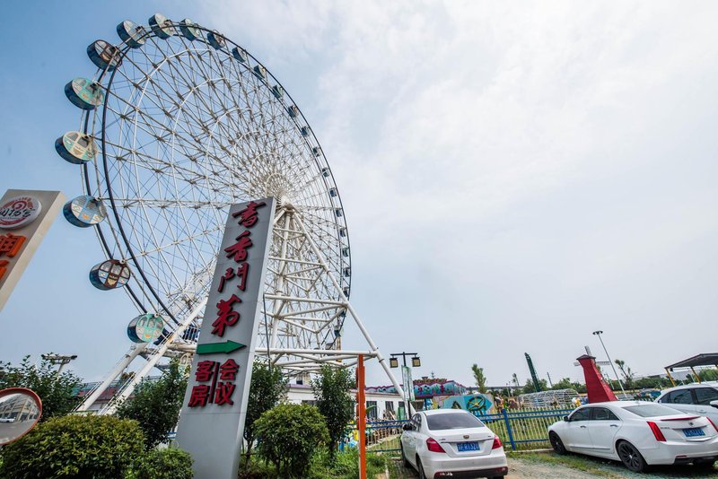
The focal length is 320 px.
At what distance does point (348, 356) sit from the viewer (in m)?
15.7

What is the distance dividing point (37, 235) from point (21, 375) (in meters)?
4.19

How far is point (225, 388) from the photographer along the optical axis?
7238 millimetres

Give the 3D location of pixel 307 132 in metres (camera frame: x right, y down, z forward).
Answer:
(-4.09, -8.49, 25.14)

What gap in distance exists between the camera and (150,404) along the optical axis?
8.52m

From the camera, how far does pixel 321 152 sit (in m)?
26.1

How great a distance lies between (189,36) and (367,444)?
22353 millimetres

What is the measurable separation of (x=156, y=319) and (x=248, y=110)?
13.3 metres

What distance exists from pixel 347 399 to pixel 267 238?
209 inches

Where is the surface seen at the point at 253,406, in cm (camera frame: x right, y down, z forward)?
(-282, 448, 849)

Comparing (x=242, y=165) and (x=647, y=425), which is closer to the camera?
(x=647, y=425)

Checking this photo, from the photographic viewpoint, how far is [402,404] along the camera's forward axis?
36.0 meters

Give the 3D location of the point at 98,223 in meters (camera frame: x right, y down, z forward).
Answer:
(-11.42, -0.69, 13.91)

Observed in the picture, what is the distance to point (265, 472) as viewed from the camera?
7.48m

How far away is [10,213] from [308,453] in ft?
27.0

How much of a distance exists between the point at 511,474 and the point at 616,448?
2.37 metres

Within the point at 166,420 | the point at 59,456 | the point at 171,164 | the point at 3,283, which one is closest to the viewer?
the point at 59,456

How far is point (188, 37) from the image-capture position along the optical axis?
17.4 metres

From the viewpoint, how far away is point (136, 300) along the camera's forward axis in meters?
14.6

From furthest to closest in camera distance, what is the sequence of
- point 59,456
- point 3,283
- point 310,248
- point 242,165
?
point 310,248 > point 242,165 > point 3,283 > point 59,456

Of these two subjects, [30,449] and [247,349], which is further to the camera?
[247,349]

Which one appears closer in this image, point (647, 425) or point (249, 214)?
point (647, 425)

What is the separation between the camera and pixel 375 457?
9.59 metres
